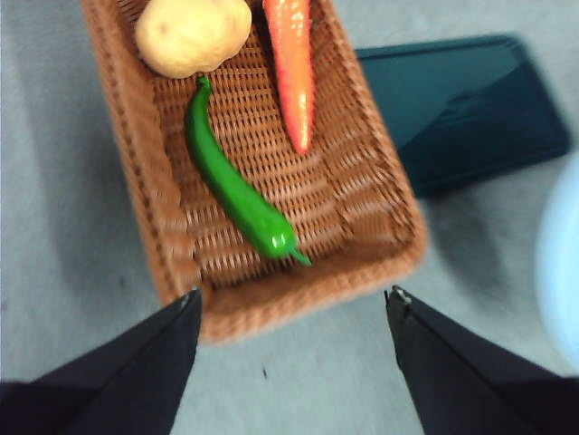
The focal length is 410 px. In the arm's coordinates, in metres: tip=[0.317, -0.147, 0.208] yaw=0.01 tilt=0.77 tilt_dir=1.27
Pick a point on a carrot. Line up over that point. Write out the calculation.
Carrot: pixel (290, 62)
Spot straight below the gripper: (237, 337)
Error right in the image ≈ 0.035 m
Error up in the image ≈ 0.219 m
Image right, in the arm's axes = (cos(yaw), sin(yaw)) = (cos(0.01), sin(0.01)) = (1.000, 0.010)
Image up, in the arm's axes = (-sin(yaw), cos(yaw)) = (-0.010, 1.000)
Move = error right × image right + error up × image up = 0.035 × (1.000, 0.010) + 0.219 × (-0.010, 1.000) = (0.033, 0.219) m
Target = tip + move = (0.317, -0.147) + (0.033, 0.219) = (0.350, 0.072) m
Length of the move = √(0.033² + 0.219²) = 0.221 m
Already lined up (within 0.02 m)? 0.221 ≥ 0.02, so no
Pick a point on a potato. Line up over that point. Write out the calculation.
Potato: pixel (193, 32)
Spot straight below the gripper: (237, 337)
Error right in the image ≈ -0.043 m
Error up in the image ≈ 0.214 m
Image right, in the arm's axes = (cos(yaw), sin(yaw)) = (cos(0.01), sin(0.01)) = (1.000, 0.010)
Image up, in the arm's axes = (-sin(yaw), cos(yaw)) = (-0.010, 1.000)
Move = error right × image right + error up × image up = -0.043 × (1.000, 0.010) + 0.214 × (-0.010, 1.000) = (-0.045, 0.214) m
Target = tip + move = (0.317, -0.147) + (-0.045, 0.214) = (0.272, 0.067) m
Length of the move = √((-0.045)² + 0.214²) = 0.219 m
Already lined up (within 0.02 m)? 0.219 ≥ 0.02, so no
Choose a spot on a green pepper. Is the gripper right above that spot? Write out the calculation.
Green pepper: pixel (230, 186)
Spot straight below the gripper: (237, 337)
Error right in the image ≈ -0.007 m
Error up in the image ≈ 0.108 m
Image right, in the arm's axes = (cos(yaw), sin(yaw)) = (cos(0.01), sin(0.01)) = (1.000, 0.010)
Image up, in the arm's axes = (-sin(yaw), cos(yaw)) = (-0.010, 1.000)
Move = error right × image right + error up × image up = -0.007 × (1.000, 0.010) + 0.108 × (-0.010, 1.000) = (-0.008, 0.108) m
Target = tip + move = (0.317, -0.147) + (-0.008, 0.108) = (0.309, -0.039) m
Length of the move = √((-0.008)² + 0.108²) = 0.108 m
Lined up (within 0.02 m)? 0.108 ≥ 0.02, so no
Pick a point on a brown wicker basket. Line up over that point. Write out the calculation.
Brown wicker basket: pixel (137, 137)
Spot straight below the gripper: (237, 337)
Error right in the image ≈ -0.071 m
Error up in the image ≈ 0.124 m
Image right, in the arm's axes = (cos(yaw), sin(yaw)) = (cos(0.01), sin(0.01)) = (1.000, 0.010)
Image up, in the arm's axes = (-sin(yaw), cos(yaw)) = (-0.010, 1.000)
Move = error right × image right + error up × image up = -0.071 × (1.000, 0.010) + 0.124 × (-0.010, 1.000) = (-0.072, 0.123) m
Target = tip + move = (0.317, -0.147) + (-0.072, 0.123) = (0.245, -0.024) m
Length of the move = √((-0.072)² + 0.123²) = 0.143 m
Already lined up (within 0.02 m)? 0.143 ≥ 0.02, so no
